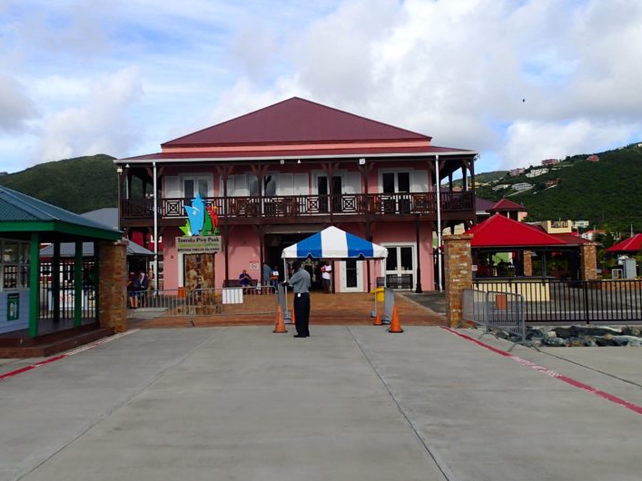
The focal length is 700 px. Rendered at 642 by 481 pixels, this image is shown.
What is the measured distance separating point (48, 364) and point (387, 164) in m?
24.0

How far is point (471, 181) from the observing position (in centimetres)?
3328

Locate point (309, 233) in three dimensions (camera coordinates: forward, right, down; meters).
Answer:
(33.92, -0.58, -0.34)

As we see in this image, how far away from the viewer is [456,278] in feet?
58.4

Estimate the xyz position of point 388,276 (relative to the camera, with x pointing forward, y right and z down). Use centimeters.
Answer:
(3349, 318, 170)

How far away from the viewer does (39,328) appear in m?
16.2

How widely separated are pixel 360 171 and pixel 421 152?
308cm

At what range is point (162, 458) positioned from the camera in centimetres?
605

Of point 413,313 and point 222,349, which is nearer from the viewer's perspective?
point 222,349

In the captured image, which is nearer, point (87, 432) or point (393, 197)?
point (87, 432)

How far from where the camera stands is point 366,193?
32.0 meters

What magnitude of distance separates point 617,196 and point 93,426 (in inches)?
3072

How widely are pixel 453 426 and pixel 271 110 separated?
32065mm

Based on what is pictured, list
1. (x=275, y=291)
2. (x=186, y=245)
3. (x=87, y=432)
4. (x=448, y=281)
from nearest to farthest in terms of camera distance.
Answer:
1. (x=87, y=432)
2. (x=448, y=281)
3. (x=186, y=245)
4. (x=275, y=291)

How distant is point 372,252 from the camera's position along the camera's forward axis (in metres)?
20.8

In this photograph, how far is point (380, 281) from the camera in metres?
28.7

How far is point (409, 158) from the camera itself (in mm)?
32519

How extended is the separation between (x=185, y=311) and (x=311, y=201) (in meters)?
11.8

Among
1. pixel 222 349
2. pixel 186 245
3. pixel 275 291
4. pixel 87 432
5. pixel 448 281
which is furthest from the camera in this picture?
pixel 275 291

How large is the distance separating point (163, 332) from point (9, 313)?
14.0ft

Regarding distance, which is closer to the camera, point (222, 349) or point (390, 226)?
point (222, 349)

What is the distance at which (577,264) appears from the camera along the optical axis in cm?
3596

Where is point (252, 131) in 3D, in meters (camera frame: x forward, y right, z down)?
(35.63, -3.50, -5.63)
